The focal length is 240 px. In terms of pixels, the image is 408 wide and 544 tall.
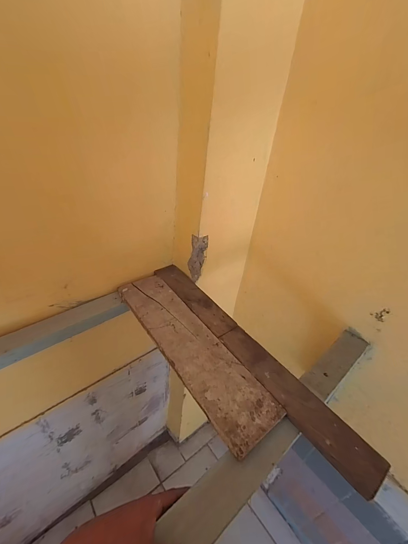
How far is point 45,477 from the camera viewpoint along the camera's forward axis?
2.784 feet

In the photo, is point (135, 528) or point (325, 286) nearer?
point (135, 528)

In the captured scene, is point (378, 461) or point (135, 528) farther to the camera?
point (378, 461)

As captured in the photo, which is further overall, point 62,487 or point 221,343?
point 62,487

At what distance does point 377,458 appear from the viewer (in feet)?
1.30

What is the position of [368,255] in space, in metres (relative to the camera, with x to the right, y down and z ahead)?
(0.399, -0.041, 0.593)

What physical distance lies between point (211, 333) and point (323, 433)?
10.94 inches

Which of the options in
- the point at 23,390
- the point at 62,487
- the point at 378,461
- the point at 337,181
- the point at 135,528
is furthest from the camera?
the point at 62,487

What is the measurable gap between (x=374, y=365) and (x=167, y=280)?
59.3cm

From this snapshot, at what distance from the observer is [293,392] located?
1.575 feet

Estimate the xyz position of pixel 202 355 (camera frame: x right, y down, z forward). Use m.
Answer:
(-0.003, 0.178, 0.521)

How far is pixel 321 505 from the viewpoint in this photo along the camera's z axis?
94.1 cm

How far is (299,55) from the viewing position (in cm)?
57.3

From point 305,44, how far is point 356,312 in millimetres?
649

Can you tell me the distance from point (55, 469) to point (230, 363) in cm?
84.3

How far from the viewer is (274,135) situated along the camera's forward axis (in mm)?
667

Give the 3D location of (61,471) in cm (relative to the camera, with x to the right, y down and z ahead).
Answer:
(-52.8, 74.0, 90.5)

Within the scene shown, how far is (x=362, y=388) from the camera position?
0.67 m

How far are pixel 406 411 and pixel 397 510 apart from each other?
36.3cm

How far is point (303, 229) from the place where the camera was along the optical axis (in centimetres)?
70.2

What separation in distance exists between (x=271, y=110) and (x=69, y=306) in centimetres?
72.3

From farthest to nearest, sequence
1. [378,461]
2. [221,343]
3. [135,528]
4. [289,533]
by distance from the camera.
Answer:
1. [289,533]
2. [221,343]
3. [378,461]
4. [135,528]

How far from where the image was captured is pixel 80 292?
24.82 inches
